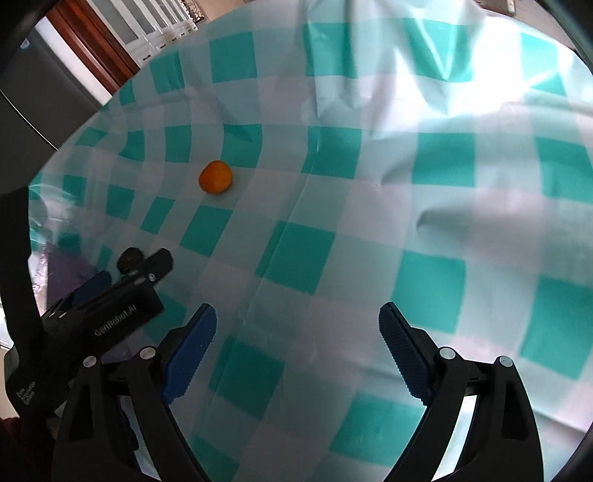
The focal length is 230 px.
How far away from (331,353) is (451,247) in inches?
4.64

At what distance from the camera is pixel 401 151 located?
18.1cm

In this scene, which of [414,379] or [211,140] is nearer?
[414,379]

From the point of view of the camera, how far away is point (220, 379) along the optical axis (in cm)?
16.1

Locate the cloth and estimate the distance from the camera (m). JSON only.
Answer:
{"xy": [426, 223], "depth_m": 0.162}

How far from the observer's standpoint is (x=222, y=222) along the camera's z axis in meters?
0.23

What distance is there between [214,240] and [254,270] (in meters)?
0.06

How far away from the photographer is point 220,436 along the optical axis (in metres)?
0.14

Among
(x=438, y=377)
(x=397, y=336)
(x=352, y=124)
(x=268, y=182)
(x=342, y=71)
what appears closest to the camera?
(x=438, y=377)

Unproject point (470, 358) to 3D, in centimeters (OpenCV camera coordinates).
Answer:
(12.2, 7.9, 11.2)

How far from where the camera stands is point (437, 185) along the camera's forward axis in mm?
159

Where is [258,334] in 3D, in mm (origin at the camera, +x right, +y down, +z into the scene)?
(-31, 70, 169)

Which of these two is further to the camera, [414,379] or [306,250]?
[306,250]

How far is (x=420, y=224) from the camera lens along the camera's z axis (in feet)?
0.54

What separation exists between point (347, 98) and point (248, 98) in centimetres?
10.6

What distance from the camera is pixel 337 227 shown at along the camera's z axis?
188 mm

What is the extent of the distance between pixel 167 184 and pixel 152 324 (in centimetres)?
19.9

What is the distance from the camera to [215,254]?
0.21 m
